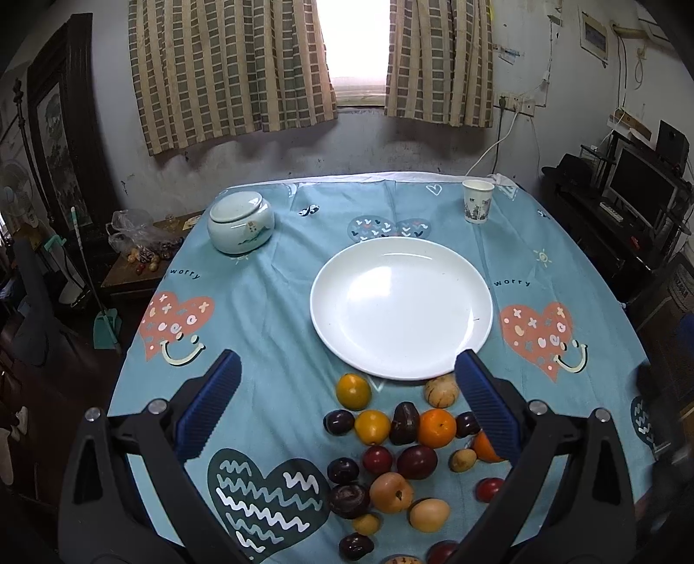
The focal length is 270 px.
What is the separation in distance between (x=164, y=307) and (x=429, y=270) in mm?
457

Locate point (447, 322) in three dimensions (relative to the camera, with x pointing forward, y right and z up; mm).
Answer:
(352, 141, -67)

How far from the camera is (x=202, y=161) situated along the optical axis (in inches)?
41.04

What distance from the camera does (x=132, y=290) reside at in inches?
34.73

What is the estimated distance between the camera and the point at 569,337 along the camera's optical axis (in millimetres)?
307

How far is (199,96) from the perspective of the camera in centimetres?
80.4

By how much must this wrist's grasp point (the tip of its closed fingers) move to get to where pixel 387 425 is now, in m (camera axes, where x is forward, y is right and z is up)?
(0.108, 0.042, -0.119)

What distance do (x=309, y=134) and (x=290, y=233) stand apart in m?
0.72

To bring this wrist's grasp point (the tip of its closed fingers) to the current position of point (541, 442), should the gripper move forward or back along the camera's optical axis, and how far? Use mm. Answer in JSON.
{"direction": "back", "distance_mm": 83}

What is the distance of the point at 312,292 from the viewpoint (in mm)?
370

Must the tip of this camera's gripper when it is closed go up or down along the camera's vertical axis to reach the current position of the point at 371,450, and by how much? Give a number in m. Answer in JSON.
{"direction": "down", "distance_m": 0.141}

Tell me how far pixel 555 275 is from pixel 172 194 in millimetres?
1554

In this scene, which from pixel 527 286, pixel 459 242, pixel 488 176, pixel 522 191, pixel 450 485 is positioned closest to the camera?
pixel 450 485

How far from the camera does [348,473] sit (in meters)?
0.21

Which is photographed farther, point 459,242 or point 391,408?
point 459,242

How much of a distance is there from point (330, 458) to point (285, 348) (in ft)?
0.51

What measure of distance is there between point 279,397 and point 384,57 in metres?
1.17

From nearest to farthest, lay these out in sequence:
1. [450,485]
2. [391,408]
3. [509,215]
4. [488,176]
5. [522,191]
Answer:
[450,485] < [391,408] < [509,215] < [522,191] < [488,176]

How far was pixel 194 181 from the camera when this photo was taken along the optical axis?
110.3 cm

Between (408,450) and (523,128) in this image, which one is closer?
(408,450)

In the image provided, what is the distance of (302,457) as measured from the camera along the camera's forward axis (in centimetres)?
23.5

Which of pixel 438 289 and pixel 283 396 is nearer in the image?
pixel 283 396

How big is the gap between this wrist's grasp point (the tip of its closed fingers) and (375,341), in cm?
21.6

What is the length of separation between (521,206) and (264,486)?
2.490 ft

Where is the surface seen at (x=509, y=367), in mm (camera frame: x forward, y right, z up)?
(295, 217, -124)

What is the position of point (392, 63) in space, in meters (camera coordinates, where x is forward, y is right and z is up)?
(0.730, 0.165, 0.764)

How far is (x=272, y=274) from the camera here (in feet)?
1.42
